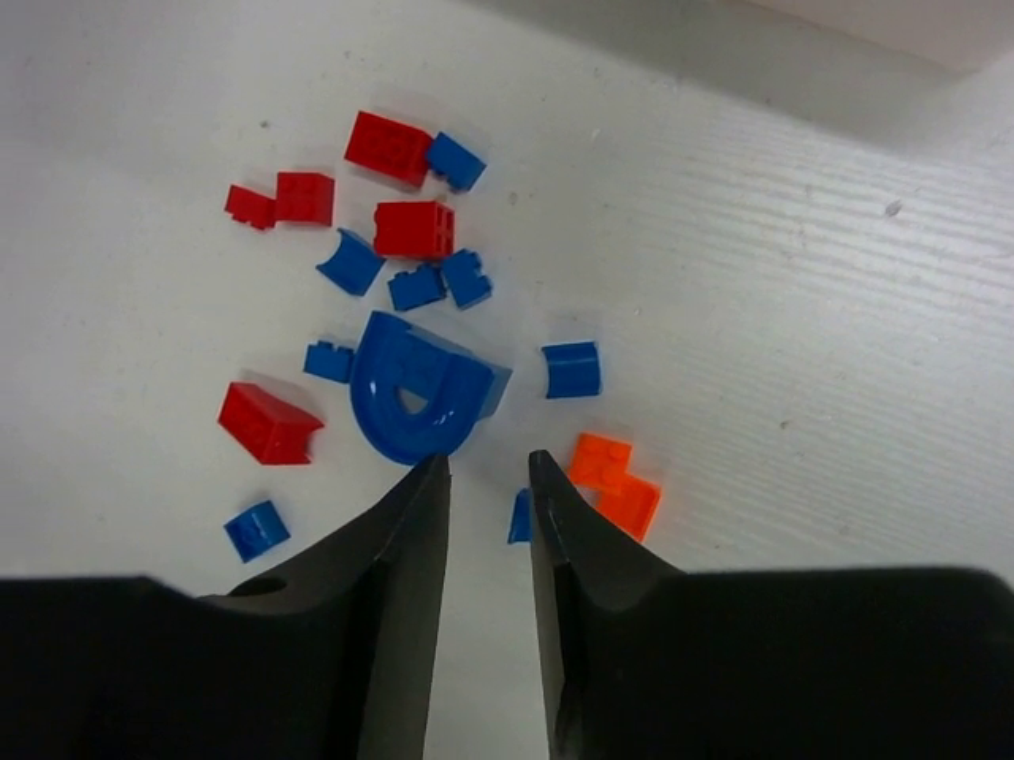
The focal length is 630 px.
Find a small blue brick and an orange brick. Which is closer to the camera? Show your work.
Small blue brick: at (255, 529), depth ≈ 21.7 cm
Orange brick: at (599, 459), depth ≈ 18.5 cm
Comparison: 18.5 < 21.7
Closer to the camera: orange brick
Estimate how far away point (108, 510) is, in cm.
24.4
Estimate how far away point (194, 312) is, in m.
0.23
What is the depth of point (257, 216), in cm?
20.9
